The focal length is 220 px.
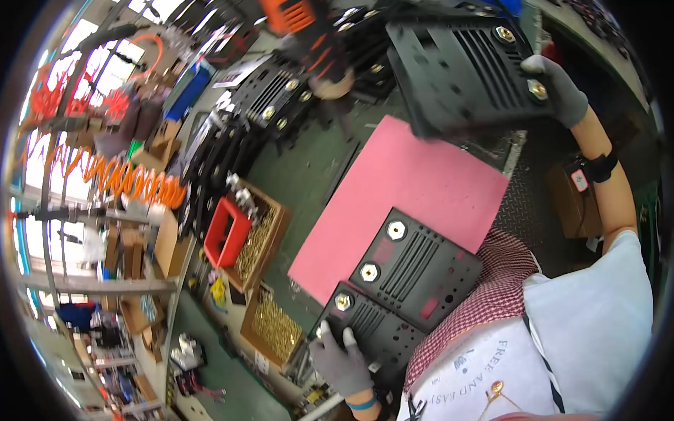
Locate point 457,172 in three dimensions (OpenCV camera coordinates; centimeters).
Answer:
(21.8, -6.9, 35.2)

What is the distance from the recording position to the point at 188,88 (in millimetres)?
673

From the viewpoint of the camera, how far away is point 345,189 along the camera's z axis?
417mm

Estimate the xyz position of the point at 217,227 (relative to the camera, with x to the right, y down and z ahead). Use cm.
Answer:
(-28.7, 4.0, 46.9)

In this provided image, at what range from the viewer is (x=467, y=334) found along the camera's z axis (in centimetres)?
20.6

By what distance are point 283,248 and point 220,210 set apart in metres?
0.180

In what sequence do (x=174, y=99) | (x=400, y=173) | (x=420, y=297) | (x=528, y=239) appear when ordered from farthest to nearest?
(x=528, y=239) → (x=174, y=99) → (x=400, y=173) → (x=420, y=297)

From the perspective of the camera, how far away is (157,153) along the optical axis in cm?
71.7

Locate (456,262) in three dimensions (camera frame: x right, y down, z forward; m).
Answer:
(0.195, 0.085, 0.314)

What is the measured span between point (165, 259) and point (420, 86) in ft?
2.767

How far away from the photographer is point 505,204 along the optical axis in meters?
0.876

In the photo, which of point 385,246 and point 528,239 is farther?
point 528,239

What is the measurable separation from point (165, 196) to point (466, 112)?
58.3cm

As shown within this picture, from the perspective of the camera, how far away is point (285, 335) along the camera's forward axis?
50.4 cm

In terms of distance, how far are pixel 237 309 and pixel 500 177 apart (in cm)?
78.2

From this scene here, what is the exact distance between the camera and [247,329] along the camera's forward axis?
52.3cm

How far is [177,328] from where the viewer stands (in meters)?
0.603

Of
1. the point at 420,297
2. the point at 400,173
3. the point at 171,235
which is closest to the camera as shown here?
the point at 420,297

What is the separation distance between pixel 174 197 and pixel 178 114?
0.639 m

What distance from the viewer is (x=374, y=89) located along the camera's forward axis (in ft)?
1.332

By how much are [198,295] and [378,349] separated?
0.643 meters

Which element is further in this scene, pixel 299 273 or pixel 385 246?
pixel 299 273
